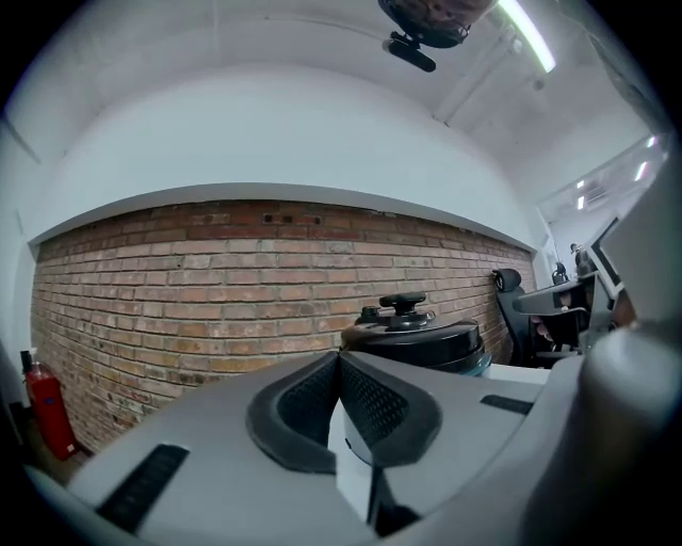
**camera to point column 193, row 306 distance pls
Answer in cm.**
43.8 cm.

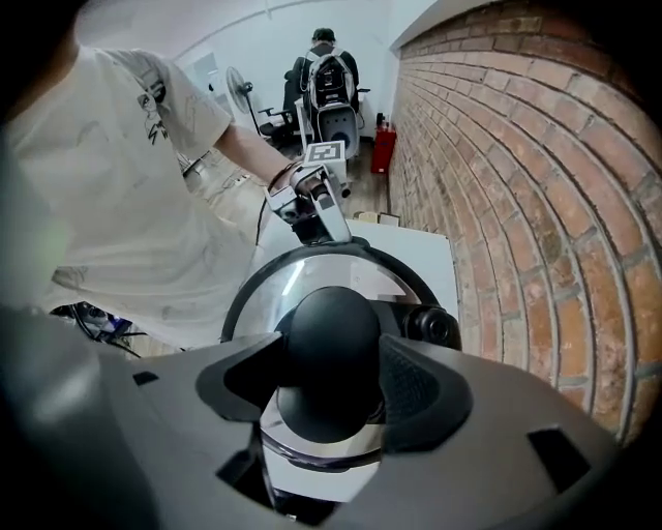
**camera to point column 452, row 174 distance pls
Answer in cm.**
42.4 cm.

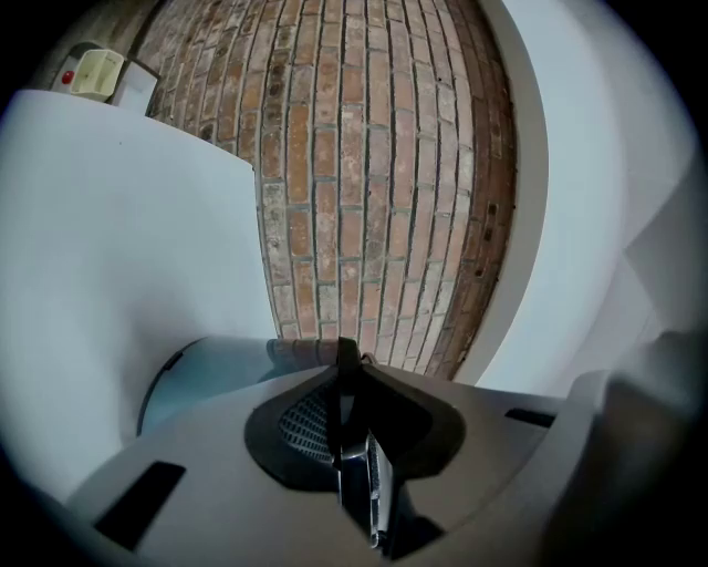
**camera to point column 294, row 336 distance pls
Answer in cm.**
46.7 cm.

